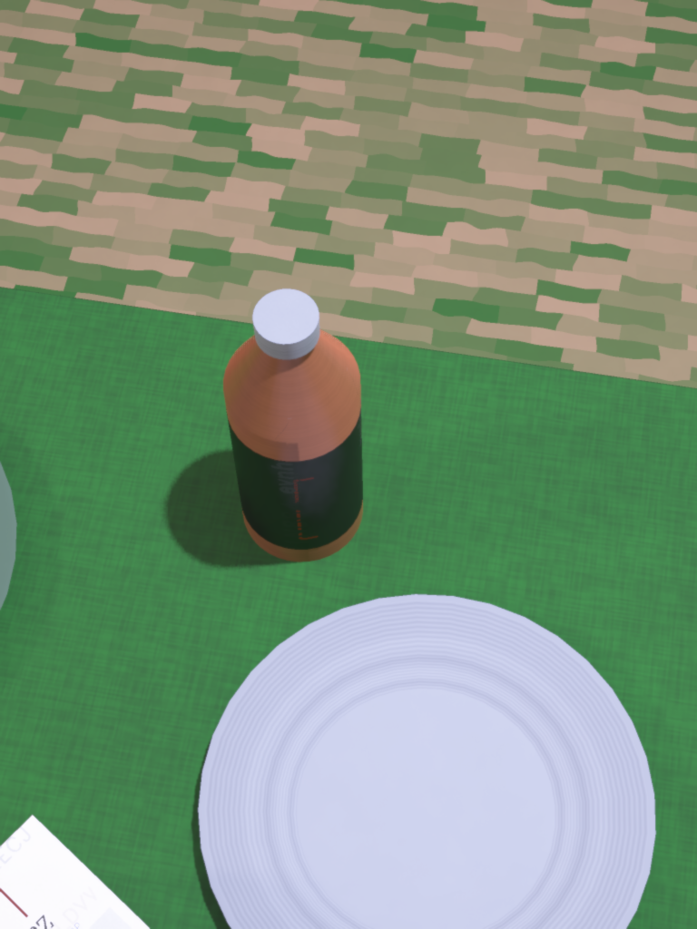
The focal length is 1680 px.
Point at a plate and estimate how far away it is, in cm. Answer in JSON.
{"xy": [426, 779], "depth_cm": 84.0}
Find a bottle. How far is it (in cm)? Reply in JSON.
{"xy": [296, 431], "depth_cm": 78.7}
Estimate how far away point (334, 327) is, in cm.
208.9
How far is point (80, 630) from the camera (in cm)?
88.7
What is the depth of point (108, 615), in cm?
89.1
